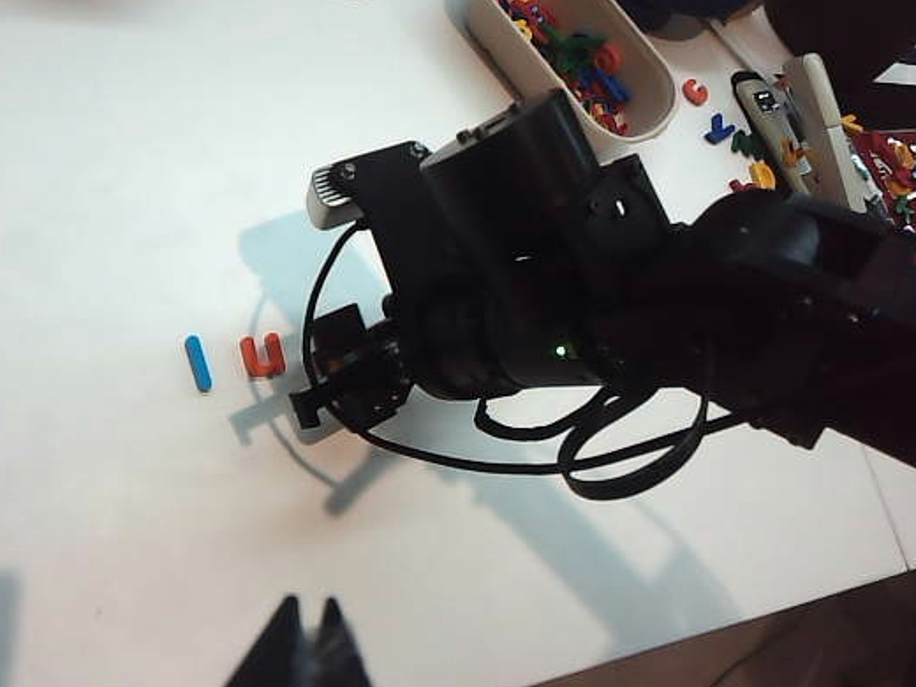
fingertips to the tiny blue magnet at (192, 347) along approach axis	0.31 m
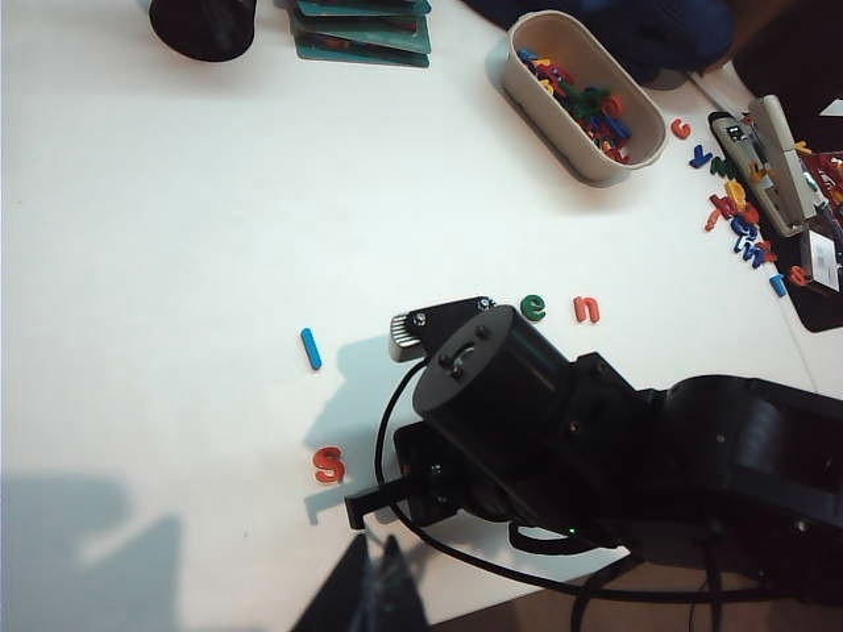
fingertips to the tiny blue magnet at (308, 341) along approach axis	0.31 m
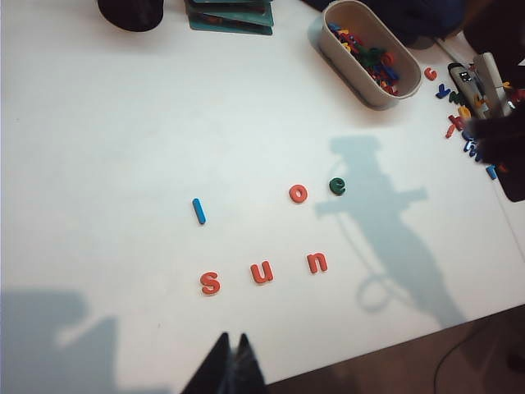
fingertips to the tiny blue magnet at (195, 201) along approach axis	0.32 m
